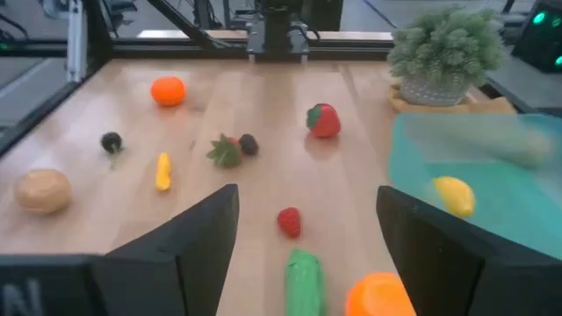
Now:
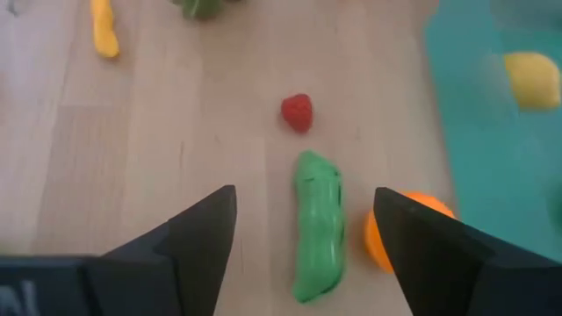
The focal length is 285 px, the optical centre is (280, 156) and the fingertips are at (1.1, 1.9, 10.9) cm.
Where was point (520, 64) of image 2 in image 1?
[444, 185]
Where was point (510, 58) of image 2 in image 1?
[438, 182]
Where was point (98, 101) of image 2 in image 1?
[149, 218]
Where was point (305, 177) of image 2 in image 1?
[290, 264]
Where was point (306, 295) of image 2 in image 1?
out of view
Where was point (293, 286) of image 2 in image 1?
out of view
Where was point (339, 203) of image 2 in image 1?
[316, 282]
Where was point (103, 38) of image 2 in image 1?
[161, 179]
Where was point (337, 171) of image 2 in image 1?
[318, 261]
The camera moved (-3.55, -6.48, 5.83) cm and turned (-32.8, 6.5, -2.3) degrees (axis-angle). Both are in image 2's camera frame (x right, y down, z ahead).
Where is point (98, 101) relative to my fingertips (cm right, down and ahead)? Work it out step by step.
Match in image 1: (149, 218)
Lens distortion: small
Corrected for the turn = (149, 218) rotated by (32.8, -6.5, 2.3) degrees = (100, 41)
Shift in y = 41 − 101 = -60 px
Pixels from centre = 41 − 156 = -115 px
Depth = (focal length × move down − pixels from centre × move ahead) ÷ shift = (285 × (-6.48) − (-115) × 5.83) ÷ (-60) = (-1846.8 − (-670.45)) ÷ (-60) = -1176.35 ÷ (-60) = 19.6 cm
Right of the camera ≈ -12.6 cm
Down from the camera ≈ -3.9 cm
Offset = (right, down, depth) − fingertips = (-12.6, -3.9, 19.6) − (1.1, 1.9, 10.9) = (-13.7, -5.8, 8.7) cm
Is that point where the fingertips would close? no
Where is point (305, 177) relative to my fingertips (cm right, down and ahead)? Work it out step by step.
Match in image 1: (290, 264)
Lens distortion: small
Corrected for the turn = (290, 264) rotated by (32.8, -6.5, 2.3) degrees = (256, 95)
Shift in y = 95 − 177 = -82 px
Pixels from centre = 95 − 156 = -61 px
Depth = (focal length × move down − pixels from centre × move ahead) ÷ shift = (285 × (-6.48) − (-61) × 5.83) ÷ (-82) = (-1846.8 − (-355.63)) ÷ (-82) = -1491.17 ÷ (-82) = 18.2 cm
Right of the camera = (x − centre x) × depth ÷ focal length = (305 − 280) × 18.2 ÷ 285 = 1.6 cm
Down from the camera = (y − centre y) × depth ÷ focal length = (177 − 156) × 18.2 ÷ 285 = 1.3 cm
Offset = (right, down, depth) − fingertips = (1.6, 1.3, 18.2) − (1.1, 1.9, 10.9) = (0.5, -0.6, 7.3) cm
Is that point where the fingertips would close? no
